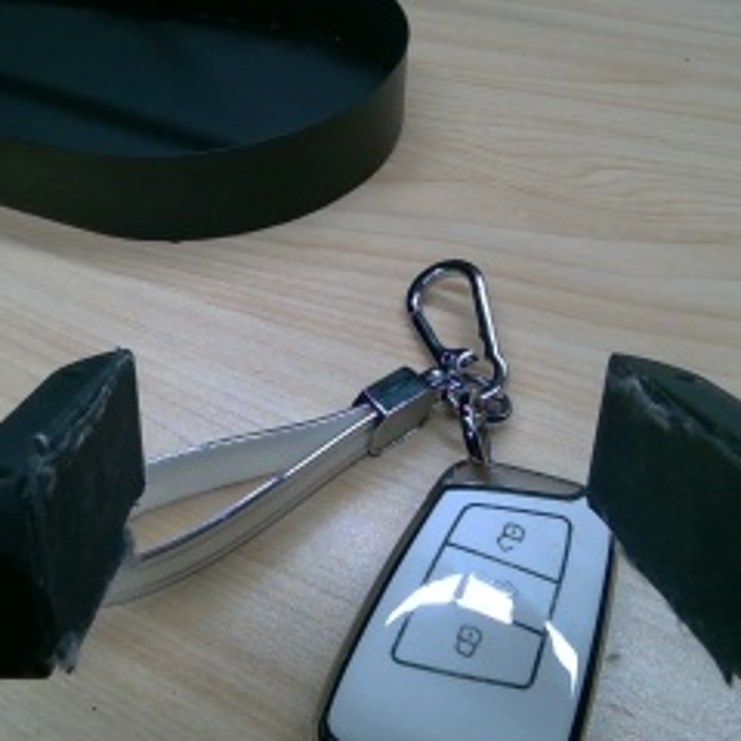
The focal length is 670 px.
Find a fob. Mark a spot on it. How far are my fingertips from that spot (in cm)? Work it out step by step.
Where the fingertips would meet: at (363, 421), depth ≈ 11.2 cm
Fob: at (467, 659), depth ≈ 11.0 cm
Ahead = object depth − fingertip depth = 11.0 − 11.2 = -0.2 cm
Right of the fingertips ≈ 1.7 cm
Down from the fingertips ≈ 3.9 cm
Total distance = √(ahead² + right² + down²) = √((-0.2)² + 1.7² + 3.9²) = 4.3 cm
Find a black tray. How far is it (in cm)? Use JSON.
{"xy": [177, 118], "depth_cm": 25.3}
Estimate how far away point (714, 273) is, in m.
0.191
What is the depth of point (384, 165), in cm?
23.3
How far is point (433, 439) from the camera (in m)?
0.158
